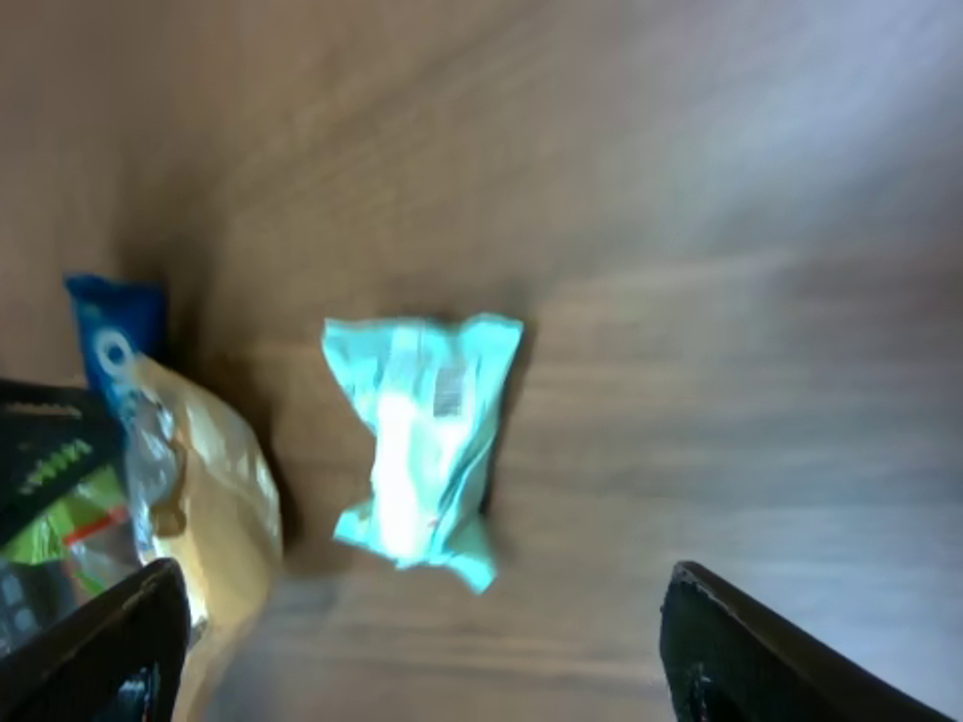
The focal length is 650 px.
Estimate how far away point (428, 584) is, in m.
0.348
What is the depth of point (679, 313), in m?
0.231
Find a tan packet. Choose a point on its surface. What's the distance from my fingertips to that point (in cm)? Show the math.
Where the fingertips would meet: pixel (420, 596), depth ~ 9.5 cm
Tan packet: pixel (215, 518), depth ~ 36.0 cm
Ahead = object depth - fingertip depth = 36.0 - 9.5 = 26.5 cm
Right of the fingertips ~ -11.4 cm
Down from the fingertips ~ 5.4 cm
Distance = sqrt(ahead**2 + right**2 + down**2) = sqrt(26.5**2 + (-11.4)**2 + 5.4**2) = 29.3 cm
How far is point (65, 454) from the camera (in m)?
0.288
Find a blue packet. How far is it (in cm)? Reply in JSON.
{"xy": [121, 309], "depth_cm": 39.5}
